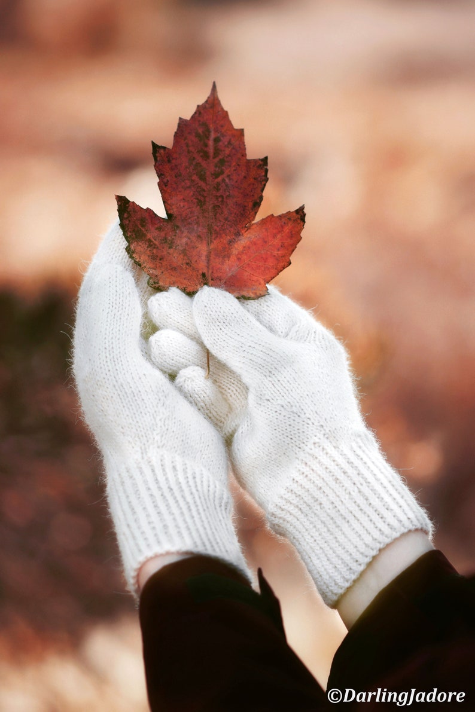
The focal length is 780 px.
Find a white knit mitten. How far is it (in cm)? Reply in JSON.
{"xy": [148, 425], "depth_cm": 45.8}
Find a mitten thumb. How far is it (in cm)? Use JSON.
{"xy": [235, 335], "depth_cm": 48.5}
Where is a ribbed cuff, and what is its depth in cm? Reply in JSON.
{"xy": [344, 513], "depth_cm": 44.9}
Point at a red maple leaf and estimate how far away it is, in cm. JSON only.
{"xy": [210, 212], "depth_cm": 48.0}
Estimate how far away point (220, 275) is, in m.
0.50
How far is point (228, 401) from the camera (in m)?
0.51
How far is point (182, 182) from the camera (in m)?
0.47
